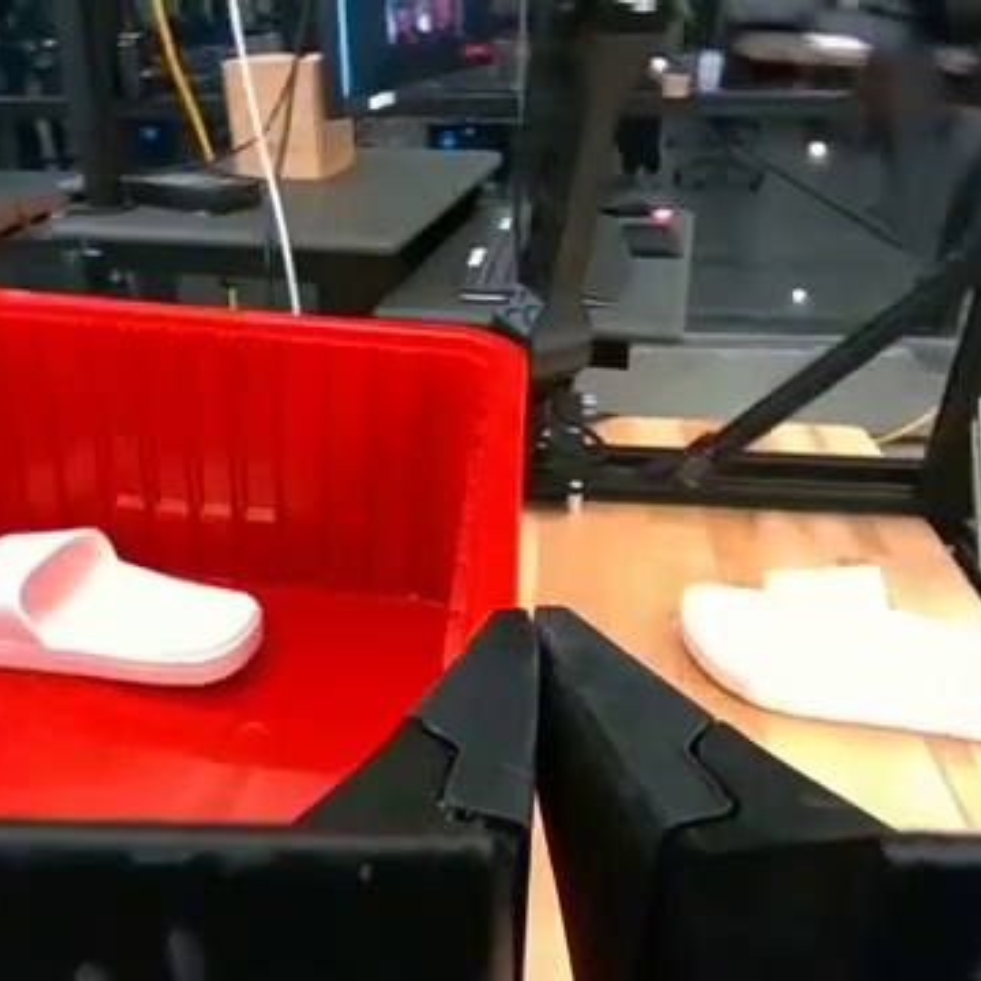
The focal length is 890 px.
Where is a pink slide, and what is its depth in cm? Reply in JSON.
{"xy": [31, 600], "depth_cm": 55.3}
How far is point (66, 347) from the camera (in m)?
0.577
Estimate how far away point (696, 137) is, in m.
3.495
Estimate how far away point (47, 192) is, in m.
2.188
